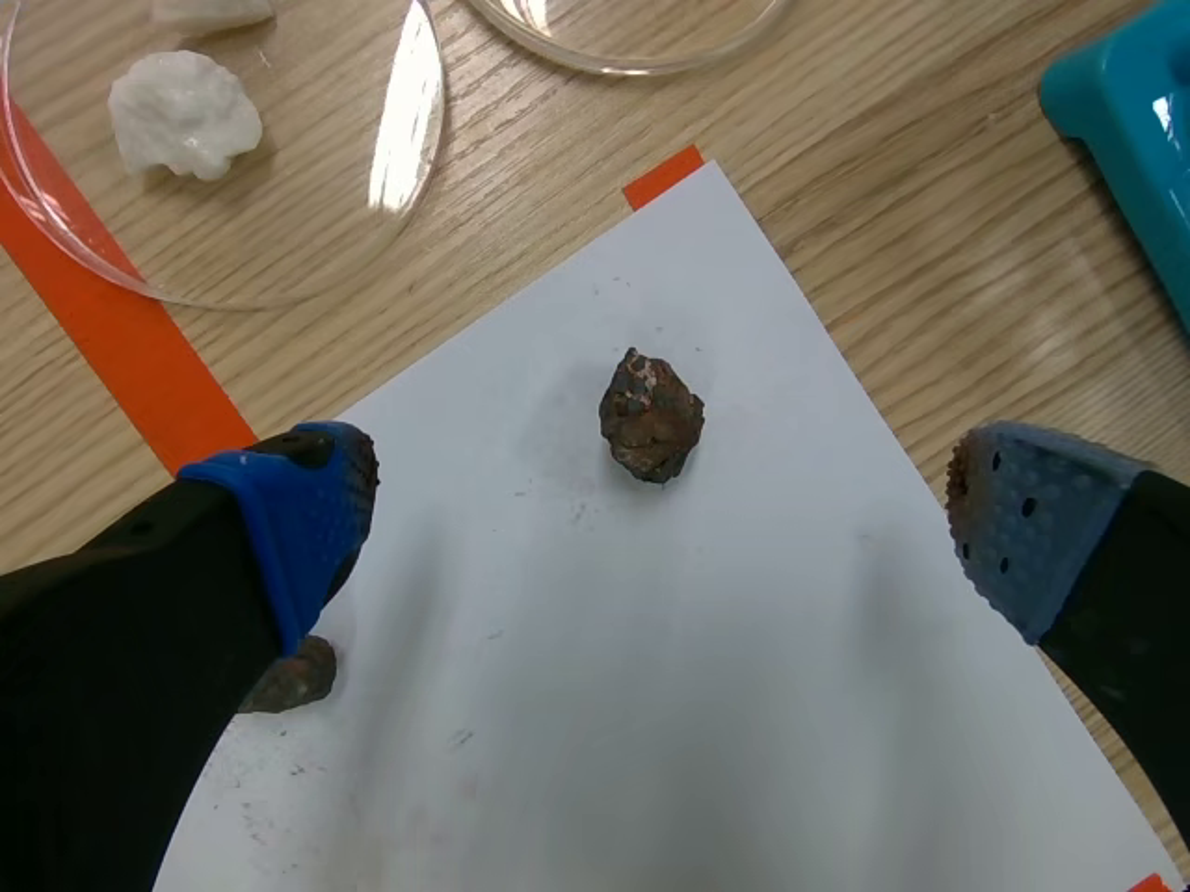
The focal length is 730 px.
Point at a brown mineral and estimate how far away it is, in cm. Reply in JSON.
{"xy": [651, 419], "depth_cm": 14.2}
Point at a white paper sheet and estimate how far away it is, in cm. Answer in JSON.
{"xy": [737, 679], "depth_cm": 16.6}
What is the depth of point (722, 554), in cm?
16.5
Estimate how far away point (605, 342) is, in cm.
16.2
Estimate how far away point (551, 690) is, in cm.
16.4
